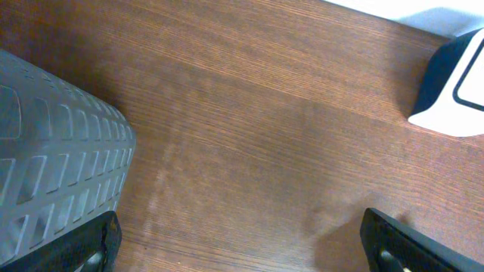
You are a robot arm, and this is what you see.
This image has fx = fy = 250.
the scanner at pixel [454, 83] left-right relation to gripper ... Right
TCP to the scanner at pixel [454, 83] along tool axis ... 9 in
